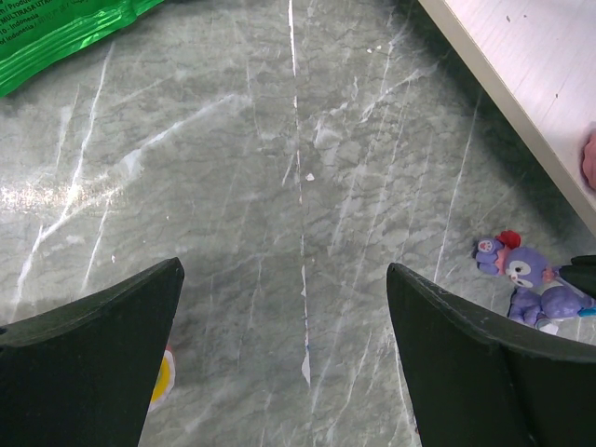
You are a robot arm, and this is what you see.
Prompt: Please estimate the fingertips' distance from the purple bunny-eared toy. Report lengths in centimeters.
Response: 29.3 cm

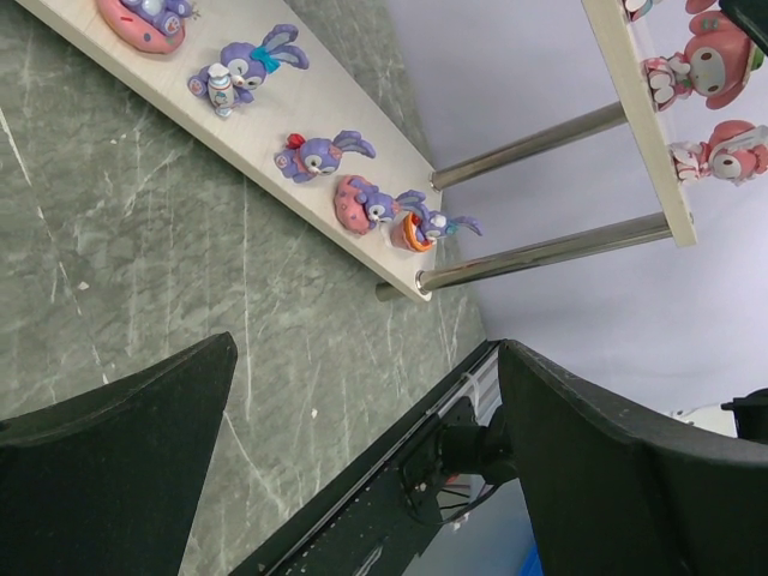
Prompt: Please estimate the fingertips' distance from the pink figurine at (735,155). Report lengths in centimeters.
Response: 34.1 cm

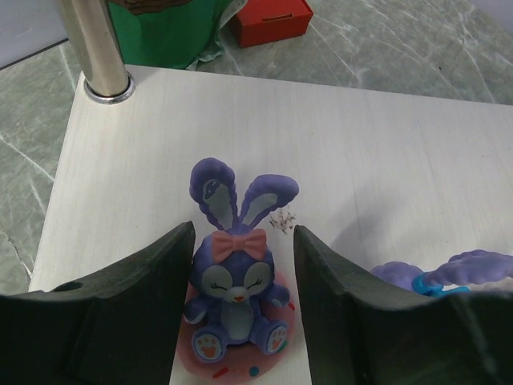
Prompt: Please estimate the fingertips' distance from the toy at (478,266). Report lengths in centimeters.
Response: 9.2 cm

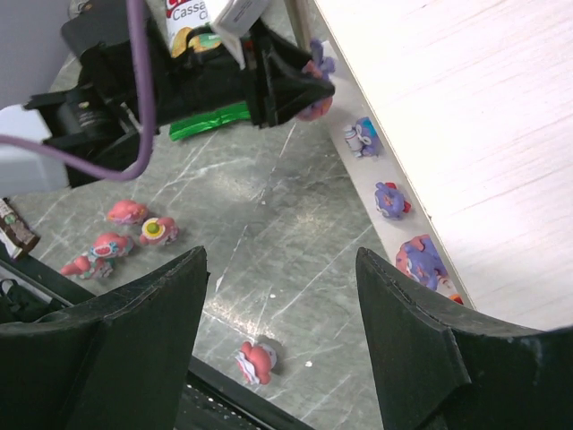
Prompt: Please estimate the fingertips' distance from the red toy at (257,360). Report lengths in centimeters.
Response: 35.5 cm

